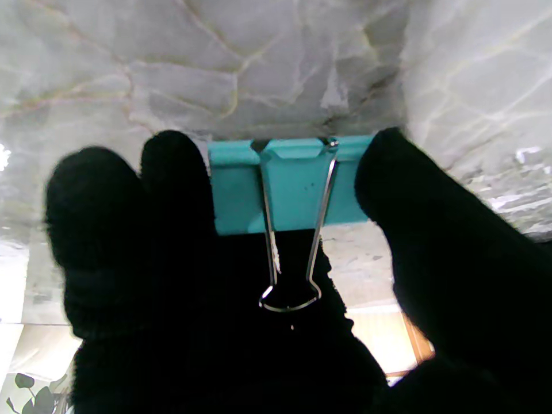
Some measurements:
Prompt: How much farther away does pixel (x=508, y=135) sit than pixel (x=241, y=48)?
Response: That's about 3.2cm.

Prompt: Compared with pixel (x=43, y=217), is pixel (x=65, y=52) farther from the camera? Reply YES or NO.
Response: NO.

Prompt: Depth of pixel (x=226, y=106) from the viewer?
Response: It's roughly 8.3cm from the lens.

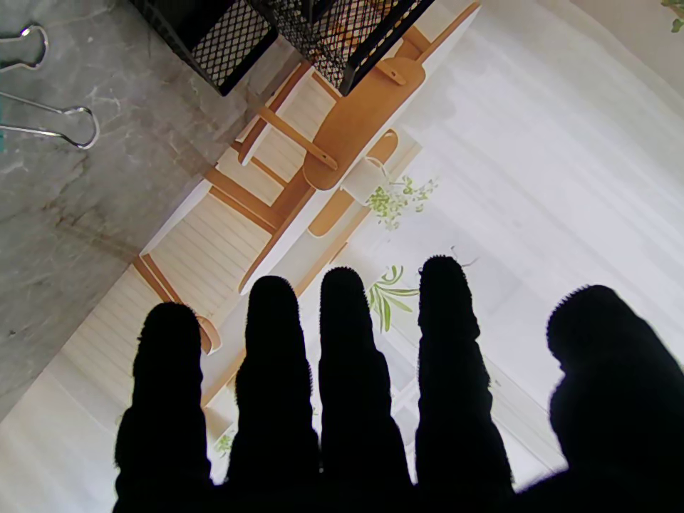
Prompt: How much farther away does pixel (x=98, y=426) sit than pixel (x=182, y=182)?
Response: That's about 6.6cm.

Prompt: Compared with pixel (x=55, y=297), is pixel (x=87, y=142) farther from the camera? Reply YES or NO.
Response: NO.

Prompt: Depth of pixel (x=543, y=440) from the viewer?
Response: It's roughly 40.2cm from the lens.

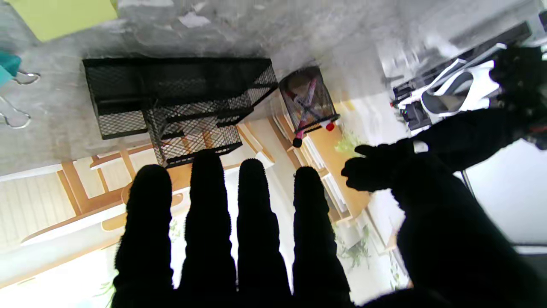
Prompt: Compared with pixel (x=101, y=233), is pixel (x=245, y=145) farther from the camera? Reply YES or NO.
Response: YES.

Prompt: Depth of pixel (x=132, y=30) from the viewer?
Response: It's roughly 18.6cm from the lens.

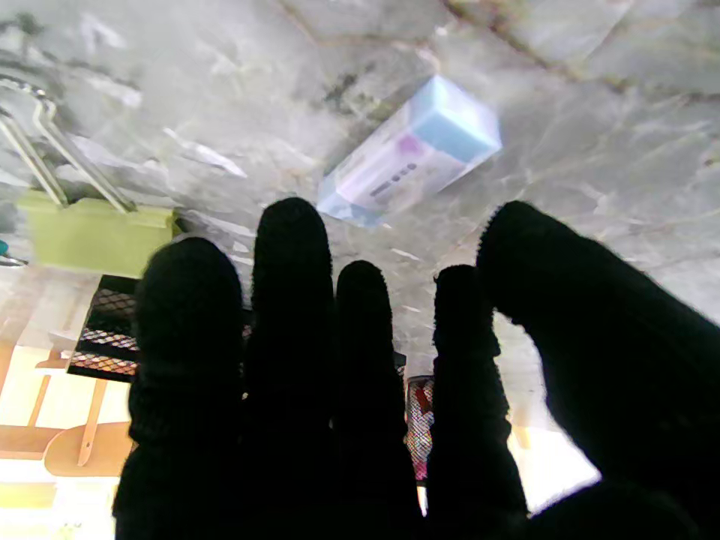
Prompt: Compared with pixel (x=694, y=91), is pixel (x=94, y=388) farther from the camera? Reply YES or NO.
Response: YES.

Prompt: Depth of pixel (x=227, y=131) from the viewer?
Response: It's roughly 10.9cm from the lens.

